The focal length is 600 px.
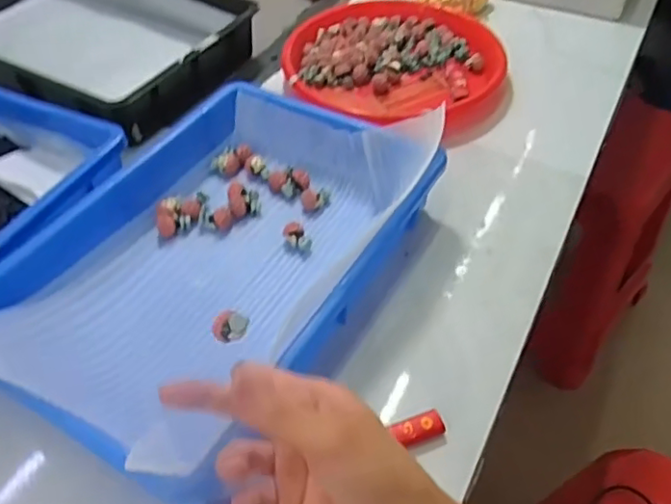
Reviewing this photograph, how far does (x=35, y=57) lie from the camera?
76.5 cm

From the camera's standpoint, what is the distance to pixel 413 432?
0.42 meters

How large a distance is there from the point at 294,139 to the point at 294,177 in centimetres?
5.0

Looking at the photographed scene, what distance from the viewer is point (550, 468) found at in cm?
126.3

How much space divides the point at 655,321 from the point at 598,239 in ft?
1.19

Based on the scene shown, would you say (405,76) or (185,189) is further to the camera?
(405,76)

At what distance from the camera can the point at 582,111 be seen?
70.5 cm

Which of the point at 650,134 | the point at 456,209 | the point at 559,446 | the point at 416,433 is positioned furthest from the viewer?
the point at 559,446

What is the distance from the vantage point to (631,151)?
1.12 m

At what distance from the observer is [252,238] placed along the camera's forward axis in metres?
0.55

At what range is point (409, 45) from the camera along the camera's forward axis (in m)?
0.77

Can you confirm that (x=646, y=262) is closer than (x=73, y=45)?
No

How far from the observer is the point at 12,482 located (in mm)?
404

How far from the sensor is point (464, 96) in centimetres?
68.9

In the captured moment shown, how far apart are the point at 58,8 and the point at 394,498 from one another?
82.0cm

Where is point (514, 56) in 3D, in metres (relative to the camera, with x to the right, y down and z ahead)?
(0.235, -0.255, 0.802)

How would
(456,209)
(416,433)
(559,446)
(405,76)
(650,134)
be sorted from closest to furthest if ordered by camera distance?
(416,433), (456,209), (405,76), (650,134), (559,446)

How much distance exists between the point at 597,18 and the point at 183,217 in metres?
0.60

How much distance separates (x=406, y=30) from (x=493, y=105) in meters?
0.17

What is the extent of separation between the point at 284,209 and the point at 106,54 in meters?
0.36

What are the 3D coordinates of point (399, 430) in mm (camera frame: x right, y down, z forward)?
(45, 125, 417)

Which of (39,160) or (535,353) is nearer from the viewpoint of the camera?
(39,160)

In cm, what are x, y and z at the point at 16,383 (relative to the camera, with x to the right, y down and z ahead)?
(-20.6, 8.5, 38.7)
